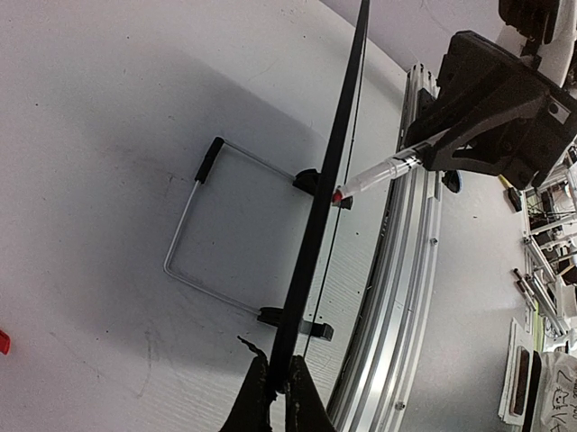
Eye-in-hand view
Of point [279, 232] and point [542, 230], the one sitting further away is point [542, 230].
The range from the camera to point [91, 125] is 259 millimetres.
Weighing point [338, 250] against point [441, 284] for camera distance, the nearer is point [338, 250].
